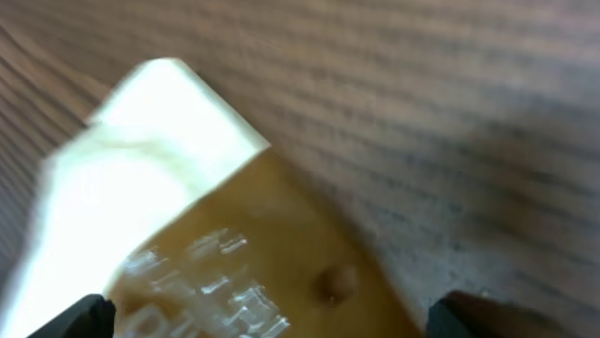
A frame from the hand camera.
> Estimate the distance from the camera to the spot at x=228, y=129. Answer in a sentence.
The z-distance from the camera to the spot at x=228, y=129 is 127mm.
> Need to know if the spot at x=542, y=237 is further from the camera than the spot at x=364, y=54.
Nope.
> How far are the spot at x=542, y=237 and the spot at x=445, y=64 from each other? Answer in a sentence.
The Euclidean distance from the spot at x=542, y=237 to the spot at x=445, y=64 measures 43mm.
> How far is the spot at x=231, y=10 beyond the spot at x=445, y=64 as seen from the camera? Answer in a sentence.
Compared with the spot at x=445, y=64, the spot at x=231, y=10 is farther from the lens by 28mm.
